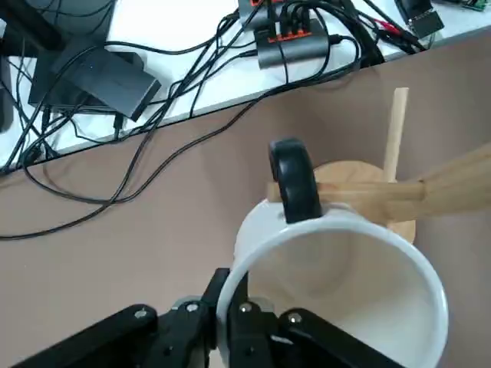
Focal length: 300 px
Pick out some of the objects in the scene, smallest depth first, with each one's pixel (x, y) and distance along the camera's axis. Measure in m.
- wooden mug holder: [463, 184]; 0.137 m
- black power adapter: [127, 90]; 0.375 m

